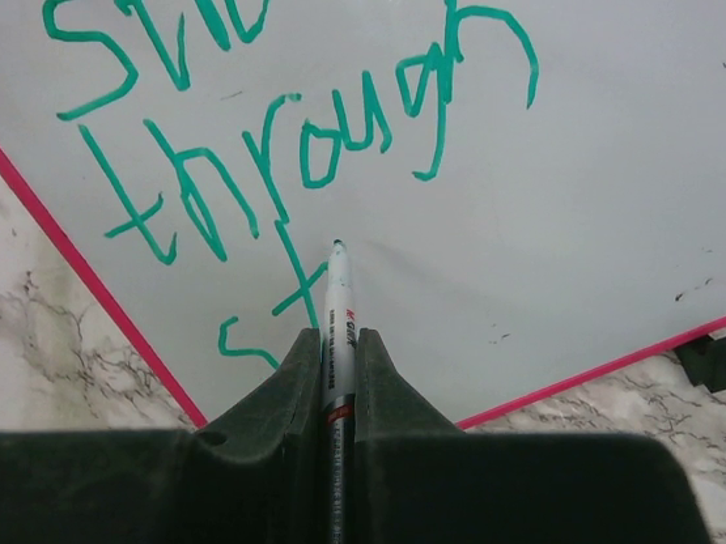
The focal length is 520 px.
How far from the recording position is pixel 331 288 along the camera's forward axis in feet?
0.524

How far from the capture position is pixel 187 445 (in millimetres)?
37

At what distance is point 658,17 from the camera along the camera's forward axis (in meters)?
0.187

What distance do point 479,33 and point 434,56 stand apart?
17 millimetres

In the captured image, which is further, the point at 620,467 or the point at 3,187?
the point at 3,187

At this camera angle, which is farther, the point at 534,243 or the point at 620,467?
the point at 534,243

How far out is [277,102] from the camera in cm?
18.4

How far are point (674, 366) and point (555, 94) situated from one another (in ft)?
0.569

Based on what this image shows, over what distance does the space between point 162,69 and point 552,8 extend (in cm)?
13.8

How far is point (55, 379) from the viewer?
33.0 centimetres

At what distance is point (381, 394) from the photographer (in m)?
0.097

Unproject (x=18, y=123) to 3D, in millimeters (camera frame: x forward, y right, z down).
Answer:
(179, -121, -52)

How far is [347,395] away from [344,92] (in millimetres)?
117

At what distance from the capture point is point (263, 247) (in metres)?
0.209

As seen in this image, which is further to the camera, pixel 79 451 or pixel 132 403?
pixel 132 403

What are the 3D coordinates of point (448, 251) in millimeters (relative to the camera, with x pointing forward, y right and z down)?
(219, 36, -9)

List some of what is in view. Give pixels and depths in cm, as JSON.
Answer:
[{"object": "marker", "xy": [336, 285], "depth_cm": 16.1}]

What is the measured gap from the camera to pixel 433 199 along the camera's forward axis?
20.8 centimetres
